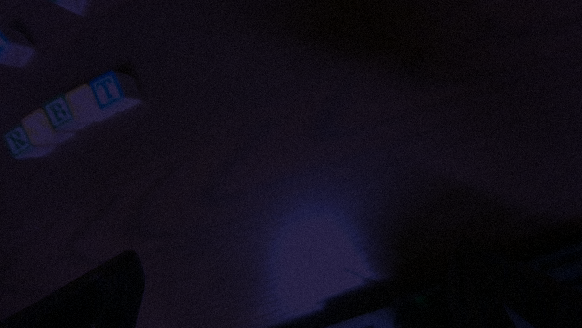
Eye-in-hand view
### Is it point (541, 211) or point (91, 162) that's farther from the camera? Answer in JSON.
{"result": "point (91, 162)"}

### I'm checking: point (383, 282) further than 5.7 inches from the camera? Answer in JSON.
{"result": true}

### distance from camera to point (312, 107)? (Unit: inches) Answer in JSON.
{"result_in": 11.7}

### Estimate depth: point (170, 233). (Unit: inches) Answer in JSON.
{"result_in": 13.2}

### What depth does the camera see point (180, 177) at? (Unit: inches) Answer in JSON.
{"result_in": 12.9}

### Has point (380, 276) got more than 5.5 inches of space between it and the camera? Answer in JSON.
{"result": true}

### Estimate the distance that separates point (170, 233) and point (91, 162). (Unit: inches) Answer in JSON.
{"result_in": 4.8}

